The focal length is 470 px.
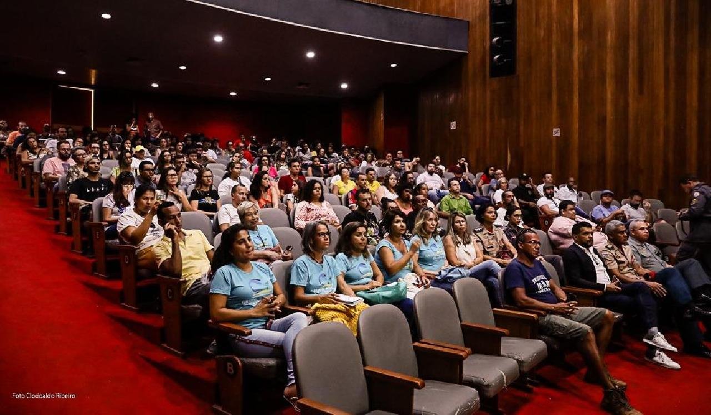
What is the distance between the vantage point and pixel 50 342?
87.8 inches

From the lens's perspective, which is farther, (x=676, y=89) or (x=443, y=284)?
(x=676, y=89)

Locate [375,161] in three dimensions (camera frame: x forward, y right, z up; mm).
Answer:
(8906, 371, 873)

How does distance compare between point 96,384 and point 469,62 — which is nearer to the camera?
point 96,384

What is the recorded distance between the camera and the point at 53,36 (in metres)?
6.60

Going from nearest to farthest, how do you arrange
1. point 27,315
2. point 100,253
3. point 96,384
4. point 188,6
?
point 96,384, point 27,315, point 100,253, point 188,6

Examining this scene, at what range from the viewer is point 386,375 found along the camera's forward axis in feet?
5.35

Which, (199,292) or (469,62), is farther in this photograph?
(469,62)

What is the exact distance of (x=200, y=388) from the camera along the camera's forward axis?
6.88 ft

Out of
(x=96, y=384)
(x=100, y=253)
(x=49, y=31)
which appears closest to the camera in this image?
(x=96, y=384)

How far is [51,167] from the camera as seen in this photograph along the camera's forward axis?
4480 millimetres

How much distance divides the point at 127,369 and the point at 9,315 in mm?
771

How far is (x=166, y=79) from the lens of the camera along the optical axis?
374 inches

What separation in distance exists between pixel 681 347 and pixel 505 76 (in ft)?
17.3

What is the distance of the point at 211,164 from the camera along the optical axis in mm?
5680

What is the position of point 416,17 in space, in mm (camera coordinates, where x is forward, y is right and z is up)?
(7090, 912, 2843)

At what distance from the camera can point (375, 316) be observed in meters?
1.84

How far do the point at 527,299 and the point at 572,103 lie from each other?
5.10m

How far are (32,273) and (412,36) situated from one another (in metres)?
5.79

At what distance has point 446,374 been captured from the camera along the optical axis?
1897mm

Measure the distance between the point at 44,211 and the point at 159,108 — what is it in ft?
25.0

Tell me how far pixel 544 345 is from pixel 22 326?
8.44 feet

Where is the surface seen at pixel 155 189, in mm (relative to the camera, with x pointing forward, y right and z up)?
(2969, -1257, 110)
